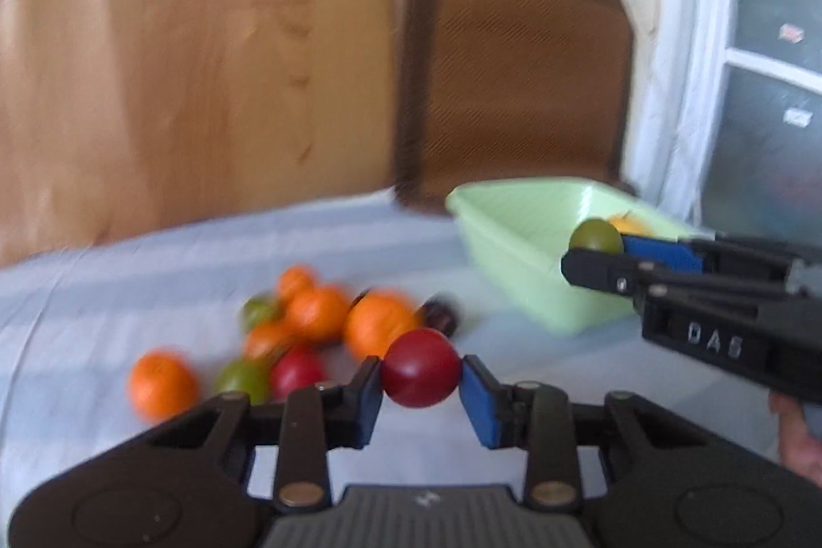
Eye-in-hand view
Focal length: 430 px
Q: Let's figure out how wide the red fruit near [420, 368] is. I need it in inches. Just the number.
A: 1.1
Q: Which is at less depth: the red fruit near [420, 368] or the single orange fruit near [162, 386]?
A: red fruit
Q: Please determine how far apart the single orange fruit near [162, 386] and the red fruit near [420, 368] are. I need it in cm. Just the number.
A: 13.0
